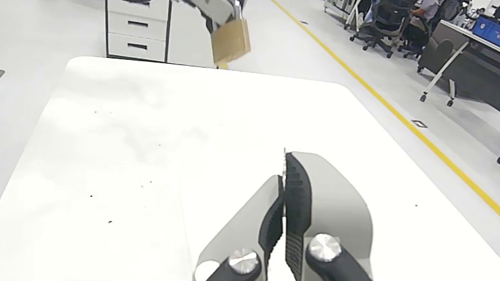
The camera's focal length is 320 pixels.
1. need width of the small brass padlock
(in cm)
A gripper closing on the small brass padlock needs an opening of about 3.8 cm.
